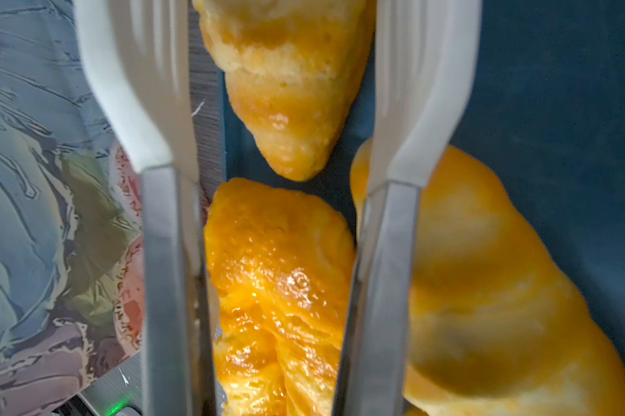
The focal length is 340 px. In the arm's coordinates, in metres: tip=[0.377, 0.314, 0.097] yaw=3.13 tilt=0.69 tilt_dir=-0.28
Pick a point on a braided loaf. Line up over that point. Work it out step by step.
Braided loaf: pixel (273, 312)
Where the gripper would land: (336, 332)
Offset right in the image ~ -0.027 m
Offset up in the image ~ 0.000 m
Image right, in the arm's axes = (cos(yaw), sin(yaw)) = (cos(3.13), sin(3.13)) = (-1.000, 0.012)
Image up, in the arm's axes = (-sin(yaw), cos(yaw)) = (-0.012, -1.000)
Move = offset right * image right + offset up * image up = -0.027 * (-1.000, 0.012) + 0.000 * (-0.012, -1.000) = (0.027, 0.000) m
Goal = tip + move = (0.377, 0.314) + (0.027, 0.000) = (0.404, 0.314) m
Length of the move = sqrt(0.027**2 + 0.000**2) = 0.027 m
Already lined up (within 0.02 m)? 0.027 >= 0.02, so no
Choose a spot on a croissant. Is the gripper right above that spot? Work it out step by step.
Croissant: pixel (280, 33)
Where the gripper would land: (336, 332)
Offset right in the image ~ -0.017 m
Offset up in the image ~ 0.093 m
Image right, in the arm's axes = (cos(yaw), sin(yaw)) = (cos(3.13), sin(3.13)) = (-1.000, 0.012)
Image up, in the arm's axes = (-sin(yaw), cos(yaw)) = (-0.012, -1.000)
Move = offset right * image right + offset up * image up = -0.017 * (-1.000, 0.012) + 0.093 * (-0.012, -1.000) = (0.016, -0.093) m
Goal = tip + move = (0.377, 0.314) + (0.016, -0.093) = (0.393, 0.221) m
Length of the move = sqrt(0.016**2 + (-0.093)**2) = 0.094 m
Lined up (within 0.02 m)? 0.094 >= 0.02, so no
